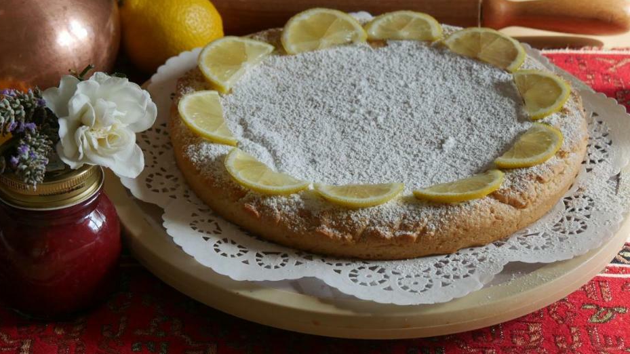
Say the depth of the white paper doily.

Around 80.7 centimetres

Say the depth of the cake plate.

Around 79.3 centimetres

Say the depth of the round cake.

Around 89.2 centimetres

